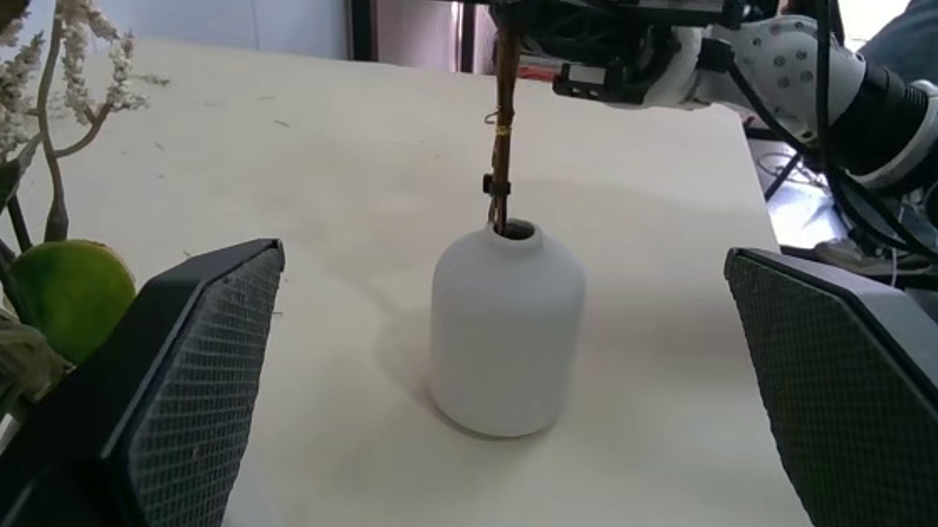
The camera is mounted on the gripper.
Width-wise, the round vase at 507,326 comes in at 6.8 cm.
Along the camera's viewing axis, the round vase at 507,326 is 28.6 cm out.
